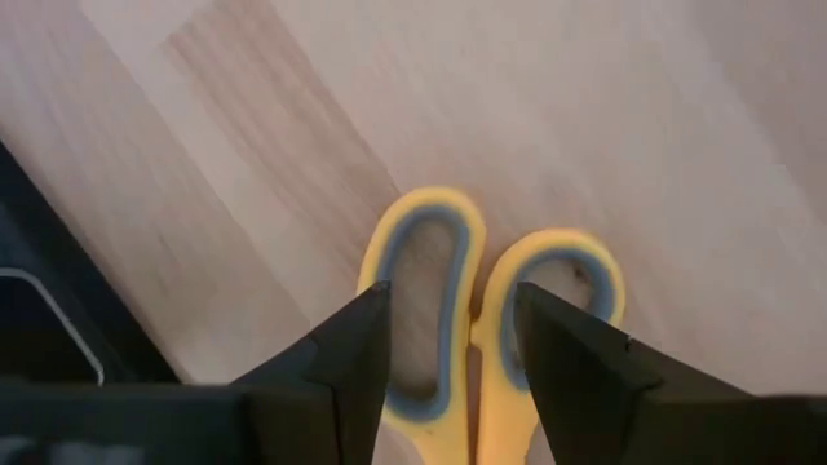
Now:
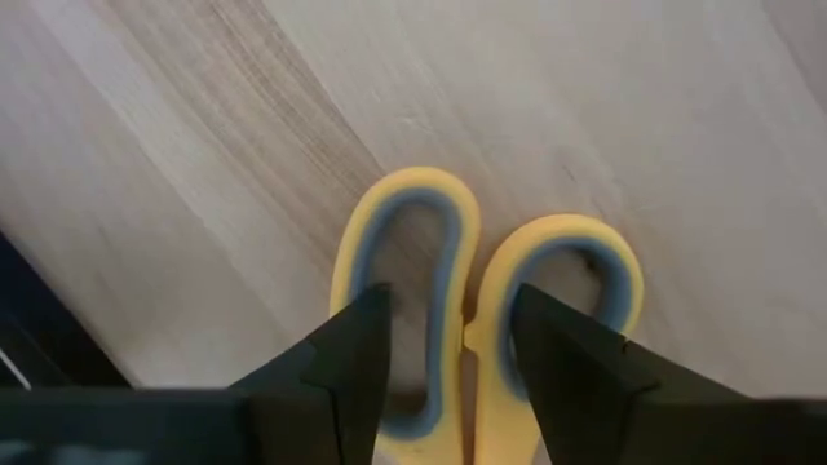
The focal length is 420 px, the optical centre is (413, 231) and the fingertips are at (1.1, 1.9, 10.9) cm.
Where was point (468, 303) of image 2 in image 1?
[474, 304]
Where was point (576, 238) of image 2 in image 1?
[567, 249]
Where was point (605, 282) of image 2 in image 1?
[592, 287]
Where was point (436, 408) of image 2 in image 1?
[445, 395]
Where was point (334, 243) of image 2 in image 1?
[357, 253]
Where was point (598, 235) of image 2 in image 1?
[586, 246]
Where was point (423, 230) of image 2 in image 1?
[436, 243]
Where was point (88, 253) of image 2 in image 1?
[152, 257]
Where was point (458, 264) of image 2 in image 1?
[465, 270]
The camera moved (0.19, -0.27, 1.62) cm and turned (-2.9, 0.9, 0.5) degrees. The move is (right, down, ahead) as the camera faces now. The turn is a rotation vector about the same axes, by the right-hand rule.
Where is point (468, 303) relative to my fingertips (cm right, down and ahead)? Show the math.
Match in image 1: (474, 304)
Lens distortion: small
Corrected for the turn = (474, 304) rotated by (2.9, -0.9, -0.5) degrees = (467, 282)
Parallax in y = 282 - 303 = -21 px
Pixels from centre = 282 - 231 = 51 px
Depth = (focal length × move down - pixels from centre × move ahead) / parallax = (420 × (-0.27) - 51 × 1.62) / (-21) = (-113.4 - 82.62) / (-21) = -196.02 / (-21) = 9.3 cm
Right of the camera = (x - centre x) × depth / focal length = (468 - 413) × 9.3 / 420 = 1.2 cm
Down from the camera = (y - centre y) × depth / focal length = (303 - 231) × 9.3 / 420 = 1.6 cm
Offset = (right, down, depth) - fingertips = (1.2, 1.6, 9.3) - (1.1, 1.9, 10.9) = (0.1, -0.3, -1.6) cm
Between the fingers? yes
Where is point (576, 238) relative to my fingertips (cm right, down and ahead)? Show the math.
Match in image 1: (567, 249)
Lens distortion: small
Corrected for the turn = (567, 249) rotated by (2.9, -0.9, -0.5) degrees = (559, 226)
Parallax in x = 559 - 576 = -17 px
Pixels from centre = 559 - 413 = 146 px
Depth = (focal length × move right - pixels from centre × move ahead) / parallax = (420 × 0.19 - 146 × 1.62) / (-17) = (79.8 - 236.52) / (-17) = -156.72 / (-17) = 9.2 cm
Right of the camera = (x - centre x) × depth / focal length = (576 - 413) × 9.2 / 420 = 3.6 cm
Down from the camera = (y - centre y) × depth / focal length = (238 - 231) × 9.2 / 420 = 0.2 cm
Offset = (right, down, depth) - fingertips = (3.6, 0.2, 9.2) - (1.1, 1.9, 10.9) = (2.5, -1.7, -1.7) cm
Between the fingers? no
